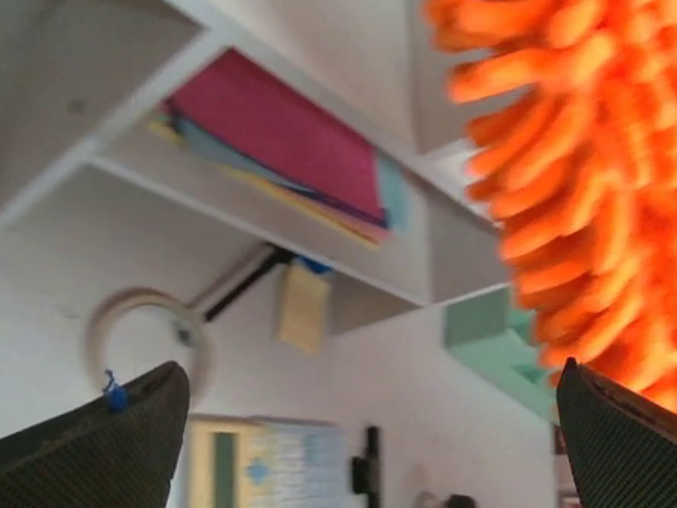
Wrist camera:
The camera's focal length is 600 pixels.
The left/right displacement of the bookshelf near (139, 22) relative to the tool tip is 4.5 inches left.
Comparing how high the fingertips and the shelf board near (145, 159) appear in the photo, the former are lower.
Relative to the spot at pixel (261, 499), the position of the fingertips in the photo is higher.
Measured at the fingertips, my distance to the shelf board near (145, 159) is 9.8 inches.
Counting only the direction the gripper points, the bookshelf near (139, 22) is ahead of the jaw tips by 8.2 inches.
